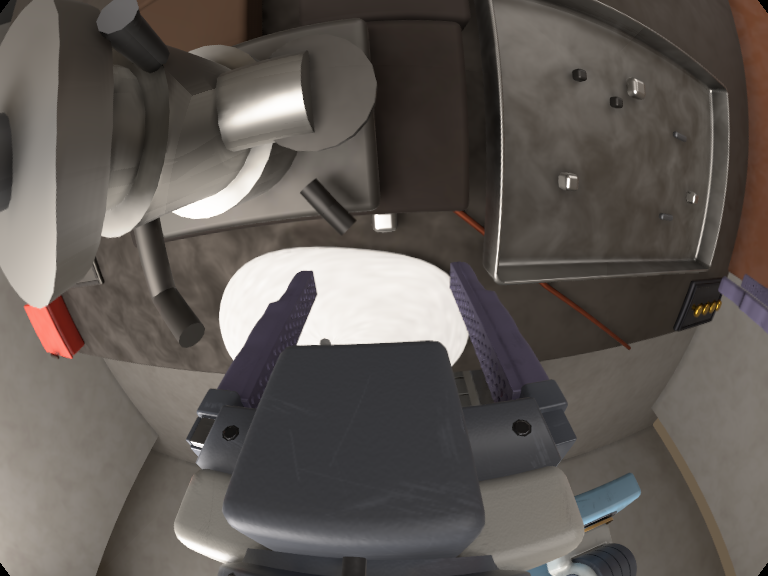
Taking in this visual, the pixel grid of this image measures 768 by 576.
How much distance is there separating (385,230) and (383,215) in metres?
0.02

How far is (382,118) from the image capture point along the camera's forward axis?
20.4 centimetres

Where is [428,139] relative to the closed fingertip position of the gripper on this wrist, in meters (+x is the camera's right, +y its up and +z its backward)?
(0.038, 0.117, -0.043)

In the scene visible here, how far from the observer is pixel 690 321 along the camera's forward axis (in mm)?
363

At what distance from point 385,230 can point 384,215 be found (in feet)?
0.05

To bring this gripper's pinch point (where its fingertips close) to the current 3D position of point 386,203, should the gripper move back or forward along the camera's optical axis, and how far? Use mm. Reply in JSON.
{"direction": "forward", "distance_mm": 69}

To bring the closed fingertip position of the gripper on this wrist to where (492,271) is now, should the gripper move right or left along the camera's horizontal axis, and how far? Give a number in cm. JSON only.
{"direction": "right", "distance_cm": 11.4}

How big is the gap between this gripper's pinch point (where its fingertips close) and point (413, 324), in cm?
18.9

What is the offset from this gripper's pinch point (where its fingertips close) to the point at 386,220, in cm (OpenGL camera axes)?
(0.4, 6.3, -11.7)

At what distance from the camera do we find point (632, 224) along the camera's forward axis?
0.933 feet

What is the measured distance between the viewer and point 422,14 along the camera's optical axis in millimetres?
158

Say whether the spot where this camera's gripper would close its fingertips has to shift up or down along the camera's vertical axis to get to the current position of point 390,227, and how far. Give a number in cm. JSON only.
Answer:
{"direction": "up", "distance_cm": 5.7}

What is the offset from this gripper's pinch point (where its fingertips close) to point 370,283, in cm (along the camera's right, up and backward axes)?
(-1.4, 0.0, -15.7)

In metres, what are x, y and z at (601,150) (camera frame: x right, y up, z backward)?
(0.263, 0.166, -0.245)

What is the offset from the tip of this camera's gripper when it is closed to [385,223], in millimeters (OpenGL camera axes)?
(3, 60, -118)

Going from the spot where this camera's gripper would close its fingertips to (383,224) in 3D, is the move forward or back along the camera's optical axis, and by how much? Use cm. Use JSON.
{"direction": "forward", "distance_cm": 11.9}

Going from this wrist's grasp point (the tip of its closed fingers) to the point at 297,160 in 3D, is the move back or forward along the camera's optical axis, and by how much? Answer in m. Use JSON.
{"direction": "forward", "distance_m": 0.024}

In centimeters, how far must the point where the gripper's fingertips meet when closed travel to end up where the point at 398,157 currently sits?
11.5

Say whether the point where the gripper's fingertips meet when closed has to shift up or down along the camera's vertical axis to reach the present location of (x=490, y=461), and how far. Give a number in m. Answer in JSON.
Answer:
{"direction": "down", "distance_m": 0.040}

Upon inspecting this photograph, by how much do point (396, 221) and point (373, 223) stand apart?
0.02 metres
